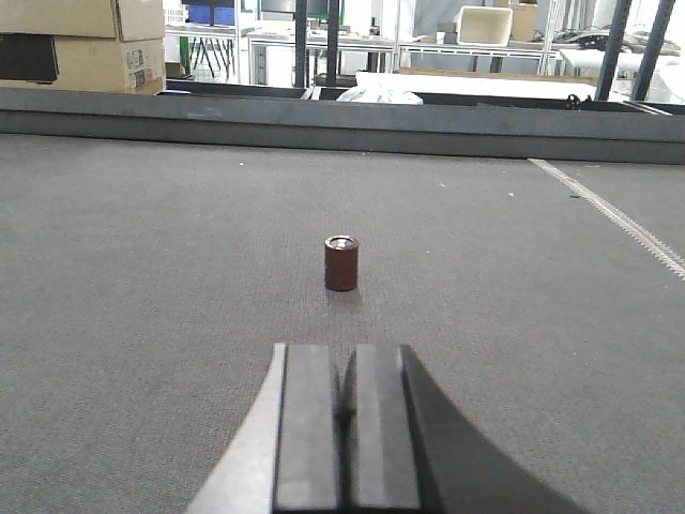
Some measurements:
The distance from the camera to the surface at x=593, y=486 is 279 millimetres.
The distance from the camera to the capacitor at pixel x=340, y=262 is 447 millimetres.
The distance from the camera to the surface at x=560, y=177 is 817 millimetres.
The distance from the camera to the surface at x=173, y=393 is 324 millimetres.
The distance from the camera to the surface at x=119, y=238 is 536 millimetres.
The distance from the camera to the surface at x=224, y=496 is 74 millimetres.
